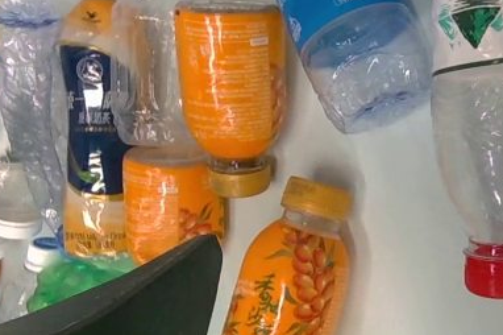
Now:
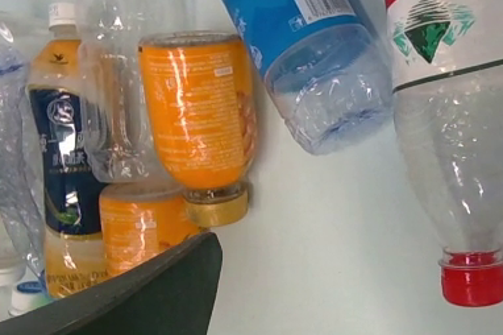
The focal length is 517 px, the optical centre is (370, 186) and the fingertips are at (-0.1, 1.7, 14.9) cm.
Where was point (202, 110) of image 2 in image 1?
[234, 79]
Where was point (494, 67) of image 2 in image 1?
out of view
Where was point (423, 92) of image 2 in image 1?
[463, 78]
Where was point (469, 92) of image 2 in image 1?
out of view
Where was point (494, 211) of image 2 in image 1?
out of view
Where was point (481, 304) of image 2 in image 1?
out of view
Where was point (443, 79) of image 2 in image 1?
[486, 66]
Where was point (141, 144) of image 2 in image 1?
[167, 109]
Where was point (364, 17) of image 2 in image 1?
out of view
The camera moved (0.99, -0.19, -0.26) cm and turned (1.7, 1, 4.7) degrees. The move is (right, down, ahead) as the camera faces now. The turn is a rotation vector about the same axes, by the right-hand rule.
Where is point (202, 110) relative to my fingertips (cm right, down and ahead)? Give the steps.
Same point in image 1: (234, 79)
Lens distortion: small, but the shift is too small to rely on once the turn is undone
Depth by eye ≈ 28.7 cm
Right of the camera = (x - centre x) * depth / focal length = (202 - 370) * 28.7 / 517 = -9.3 cm
Down from the camera = (y - centre y) * depth / focal length = (110 - 186) * 28.7 / 517 = -4.2 cm
Offset = (right, down, depth) - fingertips = (-9.3, -4.2, 28.7) - (-0.1, 1.7, 14.9) = (-9.2, -5.9, 13.8) cm
Would the fingertips close on that exact spot? no
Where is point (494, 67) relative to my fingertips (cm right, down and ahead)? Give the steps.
Same point in image 1: out of view, so can't triangulate
Depth by eye ≈ 21.0 cm
Right of the camera = (x - centre x) * depth / focal length = (494 - 370) * 21.0 / 517 = 5.0 cm
Down from the camera = (y - centre y) * depth / focal length = (67 - 186) * 21.0 / 517 = -4.8 cm
Offset = (right, down, depth) - fingertips = (5.0, -4.8, 21.0) - (-0.1, 1.7, 14.9) = (5.1, -6.5, 6.1) cm
Would the fingertips close on that exact spot? no
